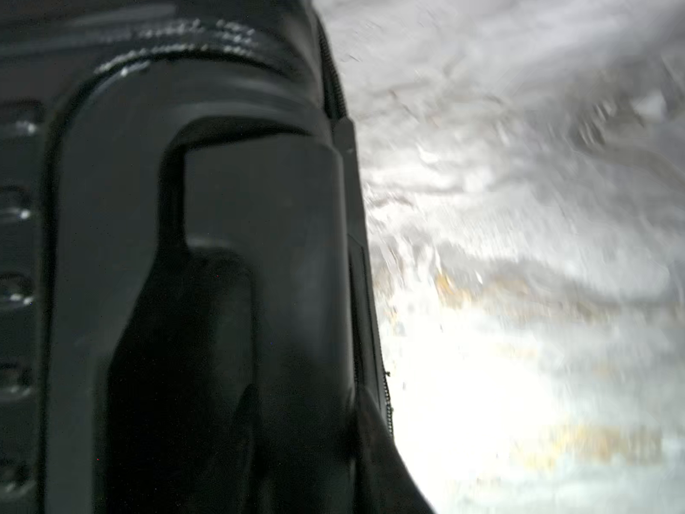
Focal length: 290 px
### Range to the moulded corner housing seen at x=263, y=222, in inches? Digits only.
2.7

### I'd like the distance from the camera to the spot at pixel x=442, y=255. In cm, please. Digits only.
24.5

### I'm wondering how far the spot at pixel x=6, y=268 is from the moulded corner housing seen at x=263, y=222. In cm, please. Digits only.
6.7

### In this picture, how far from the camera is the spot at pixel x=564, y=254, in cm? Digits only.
24.0

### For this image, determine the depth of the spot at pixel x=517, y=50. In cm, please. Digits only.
23.8

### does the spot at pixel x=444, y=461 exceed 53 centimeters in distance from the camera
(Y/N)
N

